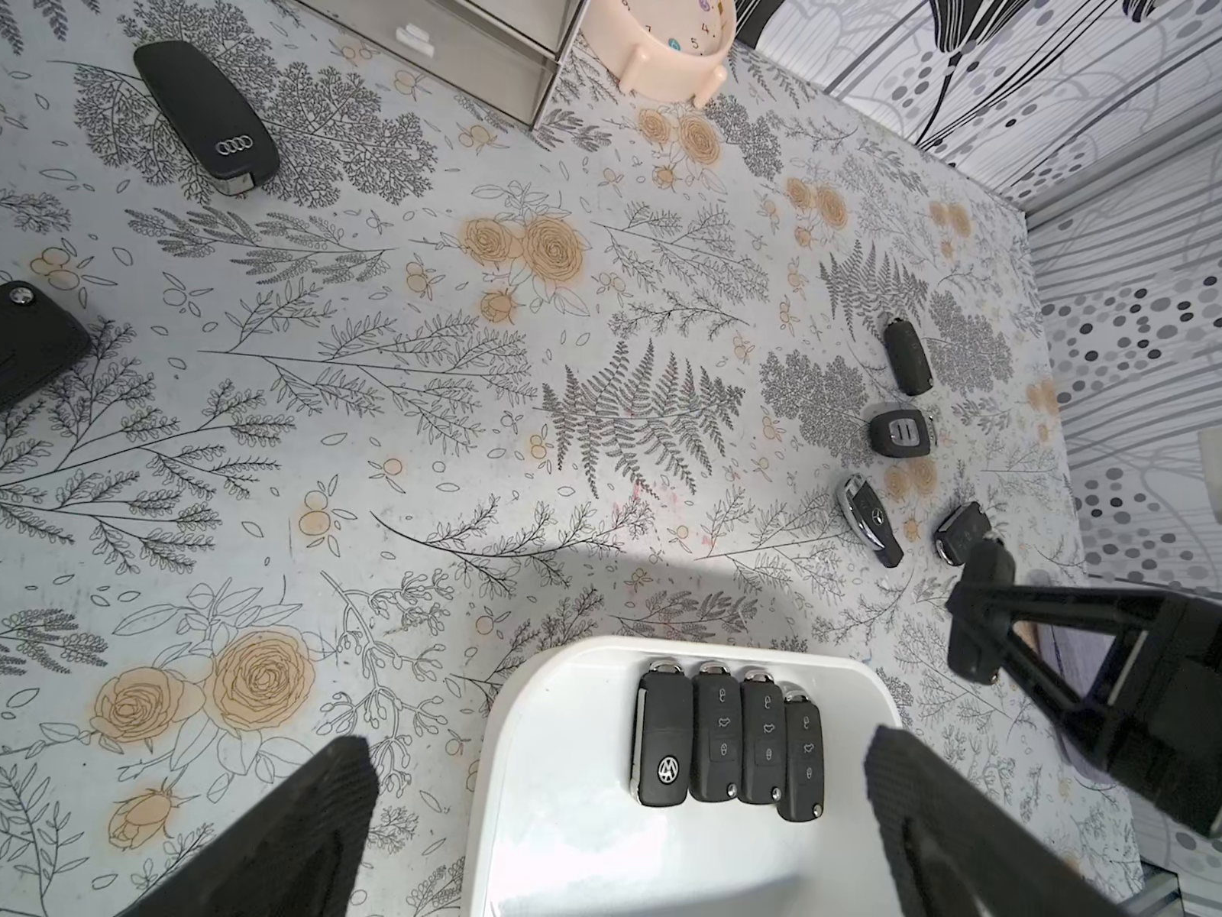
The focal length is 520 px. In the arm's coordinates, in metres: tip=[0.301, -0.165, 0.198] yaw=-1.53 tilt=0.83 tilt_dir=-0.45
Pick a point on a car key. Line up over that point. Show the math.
Car key: at (799, 807)
Spot straight below the gripper: (441, 656)
Gap right in the image ≈ 0.215 m
Gap up in the image ≈ -0.091 m
Image right, in the arm's axes = (cos(yaw), sin(yaw)) = (cos(-1.53), sin(-1.53)) = (0.041, -0.999)
Image up, in the arm's axes = (-sin(yaw), cos(yaw)) = (0.999, 0.041)
Move = gap right * image right + gap up * image up = 0.215 * (0.041, -0.999) + (-0.091) * (0.999, 0.041) = (-0.082, -0.219) m
Goal = tip + move = (0.301, -0.165) + (-0.082, -0.219) = (0.219, -0.384) m
Length of the move = sqrt((-0.082)^2 + (-0.219)^2) = 0.234 m
Lined up before the move (within 0.02 m)? 0.234 >= 0.02, so no
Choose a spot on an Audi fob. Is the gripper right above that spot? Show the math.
Audi fob: at (208, 112)
Spot straight below the gripper: (441, 656)
Gap right in the image ≈ -0.124 m
Gap up in the image ≈ 0.230 m
Image right, in the arm's axes = (cos(yaw), sin(yaw)) = (cos(-1.53), sin(-1.53)) = (0.041, -0.999)
Image up, in the arm's axes = (-sin(yaw), cos(yaw)) = (0.999, 0.041)
Move = gap right * image right + gap up * image up = -0.124 * (0.041, -0.999) + 0.230 * (0.999, 0.041) = (0.225, 0.133) m
Goal = tip + move = (0.301, -0.165) + (0.225, 0.133) = (0.526, -0.032) m
Length of the move = sqrt(0.225^2 + 0.133^2) = 0.261 m
Lined up (within 0.02 m)? 0.261 >= 0.02, so no
